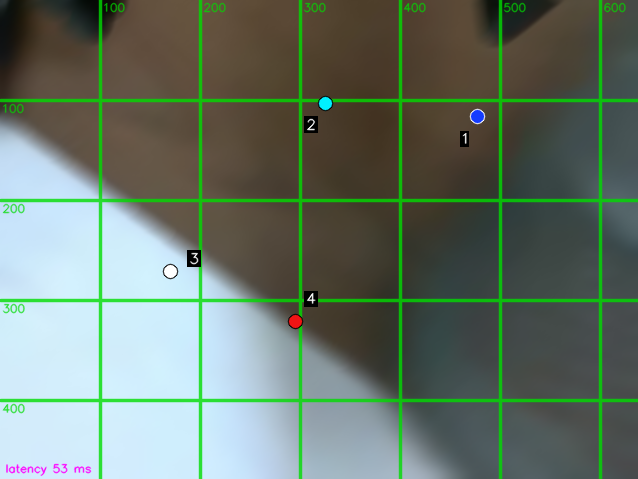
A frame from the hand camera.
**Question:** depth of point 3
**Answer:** 0.585 m.

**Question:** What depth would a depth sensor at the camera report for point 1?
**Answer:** 0.491 m.

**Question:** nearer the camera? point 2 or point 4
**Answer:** Point 2.

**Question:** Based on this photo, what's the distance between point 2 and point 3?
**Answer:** 0.189 m.

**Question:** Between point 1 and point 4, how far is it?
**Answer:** 0.238 m.

